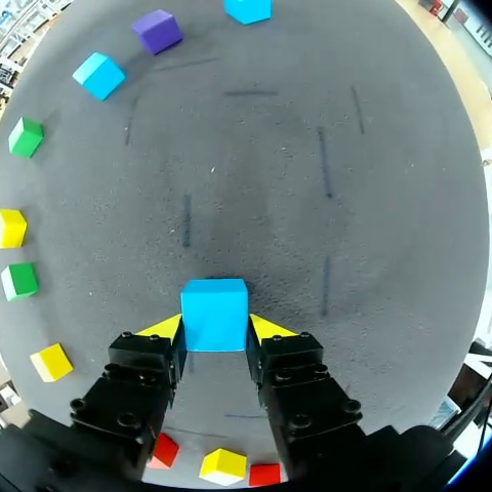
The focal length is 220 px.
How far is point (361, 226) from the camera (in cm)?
10.9
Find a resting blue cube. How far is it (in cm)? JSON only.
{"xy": [215, 302], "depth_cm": 8.9}
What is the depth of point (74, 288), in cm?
14.1
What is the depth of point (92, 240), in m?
0.137
